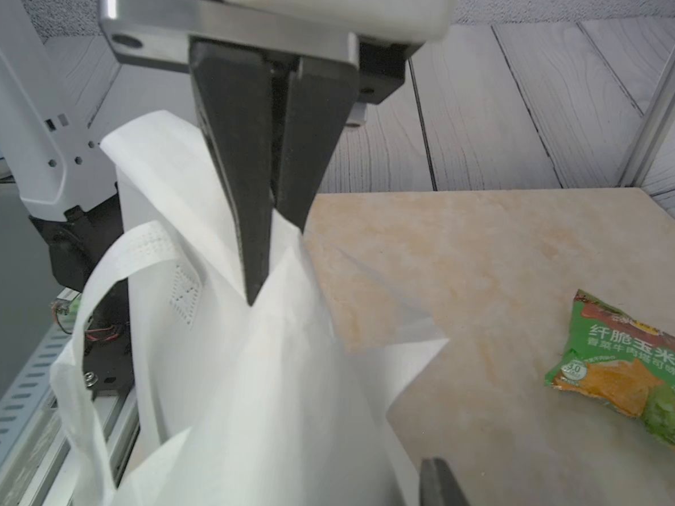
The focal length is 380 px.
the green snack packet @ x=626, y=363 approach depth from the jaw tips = 20.5 cm
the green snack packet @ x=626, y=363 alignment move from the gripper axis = 23.6 cm to the right / 14.9 cm down
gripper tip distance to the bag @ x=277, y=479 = 2.2 cm
